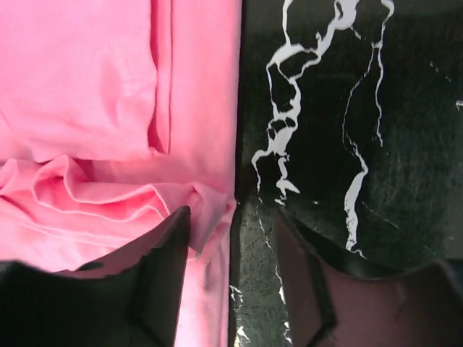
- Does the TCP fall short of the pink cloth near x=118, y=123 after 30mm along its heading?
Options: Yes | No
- Yes
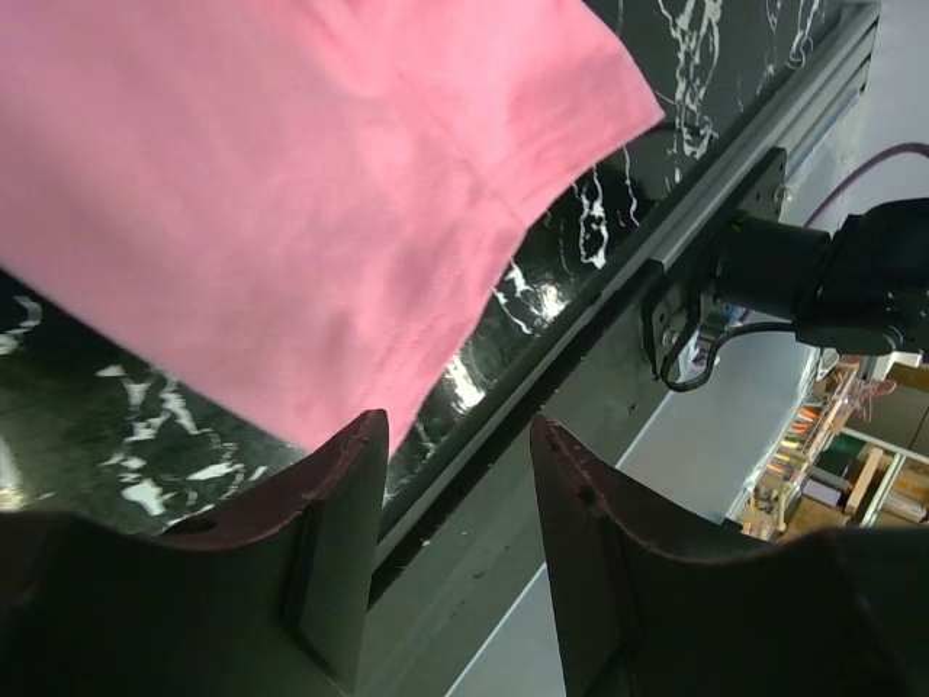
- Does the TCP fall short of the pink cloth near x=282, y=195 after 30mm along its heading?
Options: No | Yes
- Yes
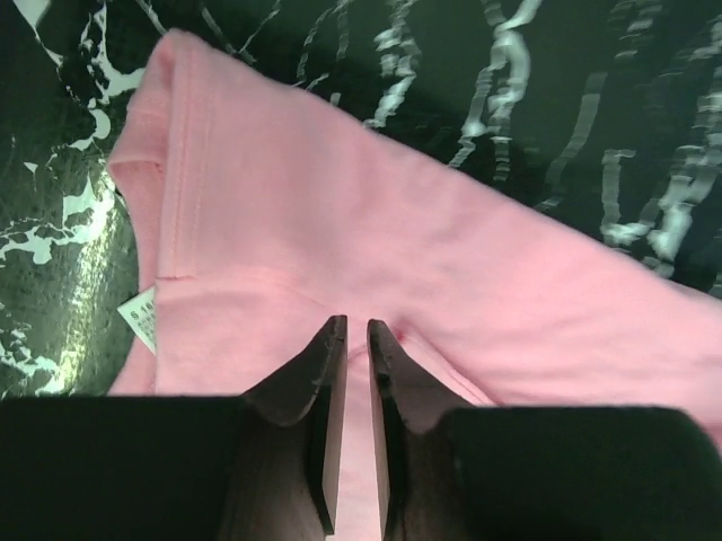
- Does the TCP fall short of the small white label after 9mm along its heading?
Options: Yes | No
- Yes
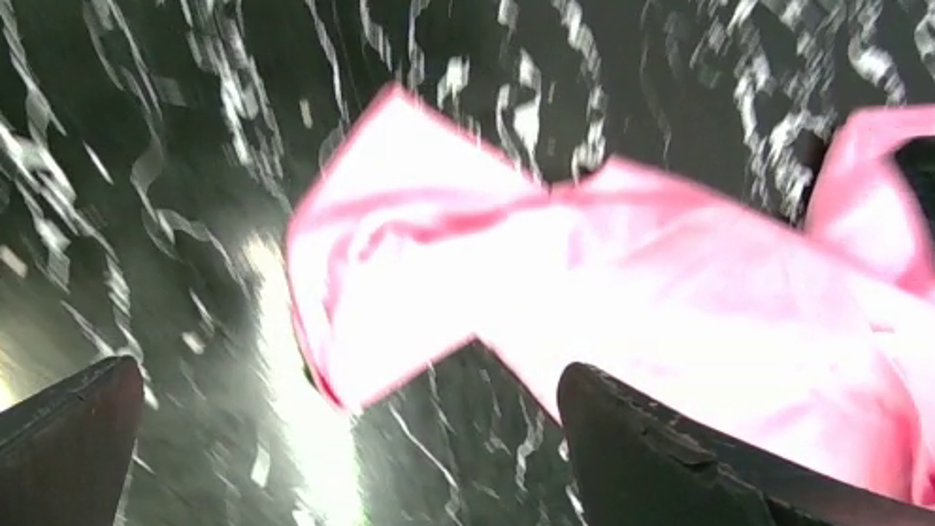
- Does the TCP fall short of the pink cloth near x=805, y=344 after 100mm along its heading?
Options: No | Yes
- Yes
